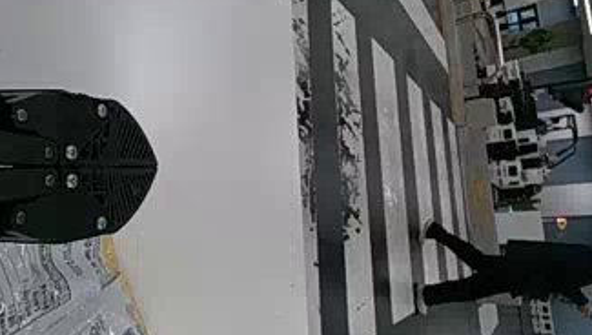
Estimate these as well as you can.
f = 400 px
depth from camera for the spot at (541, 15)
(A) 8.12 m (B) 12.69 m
B
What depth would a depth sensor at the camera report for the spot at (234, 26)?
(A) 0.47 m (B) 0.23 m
A
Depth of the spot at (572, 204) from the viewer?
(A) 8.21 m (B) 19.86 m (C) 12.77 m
C
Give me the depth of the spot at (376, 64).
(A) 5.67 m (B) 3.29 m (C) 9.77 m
B
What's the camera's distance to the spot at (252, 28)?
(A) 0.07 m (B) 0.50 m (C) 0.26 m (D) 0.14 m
B
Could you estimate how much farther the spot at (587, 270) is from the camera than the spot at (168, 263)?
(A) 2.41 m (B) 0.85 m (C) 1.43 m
A
